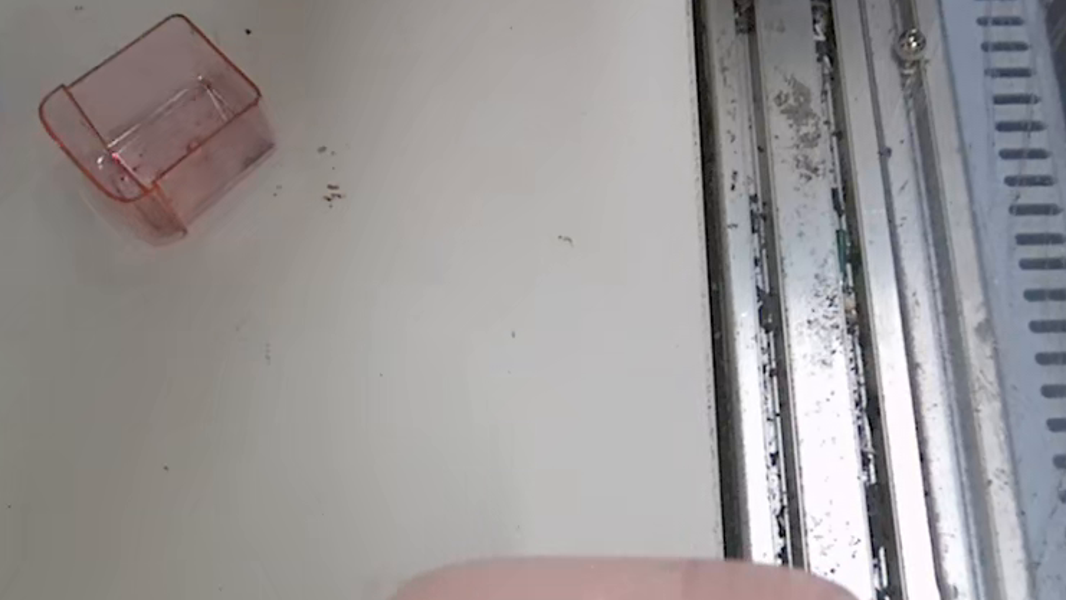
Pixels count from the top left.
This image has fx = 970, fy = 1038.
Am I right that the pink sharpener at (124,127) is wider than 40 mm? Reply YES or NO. YES
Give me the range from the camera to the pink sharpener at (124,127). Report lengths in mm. 363 mm
